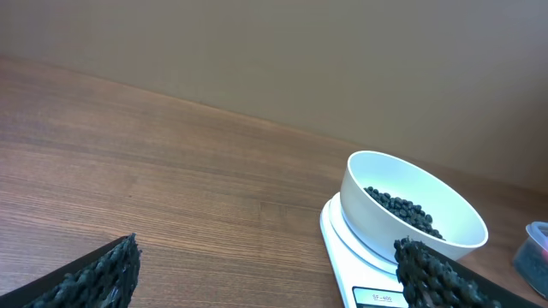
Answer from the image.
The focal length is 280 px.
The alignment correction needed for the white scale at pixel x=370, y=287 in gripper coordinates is 3.9 in to the right and 7.0 in down.
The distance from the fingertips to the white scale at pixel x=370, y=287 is 9.4 in.
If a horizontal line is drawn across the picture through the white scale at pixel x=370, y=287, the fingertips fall above it.
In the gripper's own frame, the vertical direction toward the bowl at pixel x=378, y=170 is down.
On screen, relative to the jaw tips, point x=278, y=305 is lower.
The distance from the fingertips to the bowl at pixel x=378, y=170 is 13.3 in.
